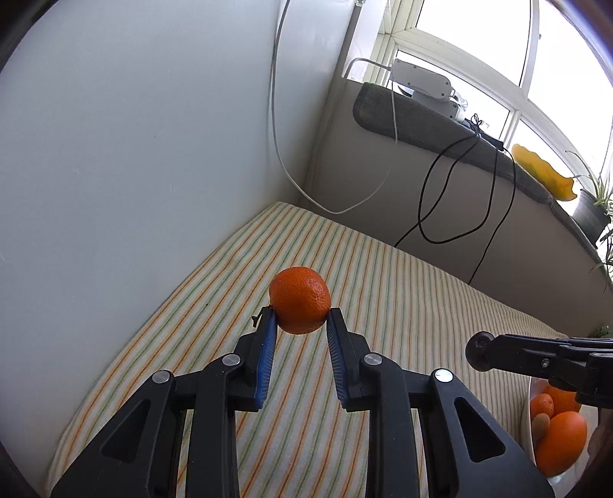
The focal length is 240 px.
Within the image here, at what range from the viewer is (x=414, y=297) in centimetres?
22.9

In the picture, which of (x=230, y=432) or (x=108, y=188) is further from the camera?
(x=108, y=188)

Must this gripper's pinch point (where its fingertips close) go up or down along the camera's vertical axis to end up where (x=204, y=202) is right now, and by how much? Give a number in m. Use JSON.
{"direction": "up", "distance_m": 0.075}

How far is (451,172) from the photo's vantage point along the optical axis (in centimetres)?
31.9

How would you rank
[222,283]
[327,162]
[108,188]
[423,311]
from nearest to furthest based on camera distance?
[108,188]
[222,283]
[423,311]
[327,162]

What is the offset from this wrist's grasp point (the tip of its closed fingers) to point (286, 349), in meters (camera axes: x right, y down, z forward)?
(-0.011, 0.034, 0.029)

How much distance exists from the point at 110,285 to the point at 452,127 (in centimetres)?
46.5

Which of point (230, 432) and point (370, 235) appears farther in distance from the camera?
point (370, 235)

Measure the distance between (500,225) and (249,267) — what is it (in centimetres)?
44.2

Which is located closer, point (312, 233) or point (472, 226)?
point (312, 233)

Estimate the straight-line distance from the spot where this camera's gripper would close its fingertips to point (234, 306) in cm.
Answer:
7.0

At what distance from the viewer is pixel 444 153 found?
313 mm

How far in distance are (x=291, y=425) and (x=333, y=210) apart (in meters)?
0.372

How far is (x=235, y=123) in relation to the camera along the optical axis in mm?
157

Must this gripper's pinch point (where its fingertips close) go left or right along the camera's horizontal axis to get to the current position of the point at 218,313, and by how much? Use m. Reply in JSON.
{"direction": "left", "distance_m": 0.063}

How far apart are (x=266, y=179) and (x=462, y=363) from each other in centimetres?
29.3

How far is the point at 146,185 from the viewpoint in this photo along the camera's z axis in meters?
0.105

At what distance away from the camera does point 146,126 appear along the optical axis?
8.6 cm

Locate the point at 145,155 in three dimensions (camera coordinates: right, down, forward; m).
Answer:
(-0.081, -0.051, 0.095)

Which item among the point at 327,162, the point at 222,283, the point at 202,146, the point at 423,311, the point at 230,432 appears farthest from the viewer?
the point at 327,162

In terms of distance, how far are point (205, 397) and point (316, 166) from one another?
1.354ft

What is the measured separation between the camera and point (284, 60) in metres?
0.165

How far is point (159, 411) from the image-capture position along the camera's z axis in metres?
0.050

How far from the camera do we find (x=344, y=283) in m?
0.223

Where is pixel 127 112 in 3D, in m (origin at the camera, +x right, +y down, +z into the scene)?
(-0.079, -0.064, 0.070)

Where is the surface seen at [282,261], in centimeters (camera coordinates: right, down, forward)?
(-1.8, 0.7, 22.7)

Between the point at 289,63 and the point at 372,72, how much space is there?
276 mm
